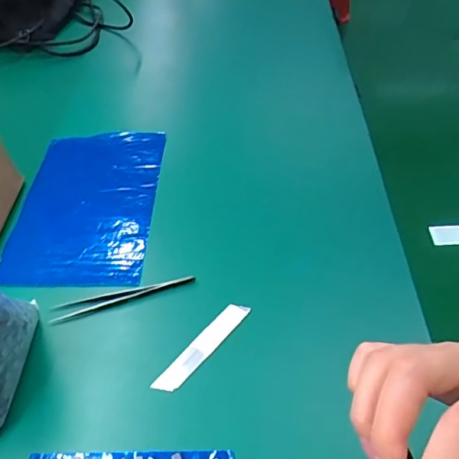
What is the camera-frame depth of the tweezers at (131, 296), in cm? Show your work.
Opposite edges: (50, 321), (195, 277)
Physical size across the view ~ 14.0 cm
Size in pixels = sqrt((195 - 50)**2 + (321 - 277)**2) = 152 px
Focal length ~ 460 px
Distance from the camera = focal length * physical size / size in pixels = 460 * 14.0 / 152 = 42.4 cm
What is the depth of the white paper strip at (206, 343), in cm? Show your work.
Opposite edges: (242, 306), (160, 390)
Physical size across the view ~ 9.9 cm
Size in pixels = sqrt((242 - 160)**2 + (390 - 306)**2) = 117 px
Distance from the camera = focal length * physical size / size in pixels = 460 * 9.9 / 117 = 38.9 cm
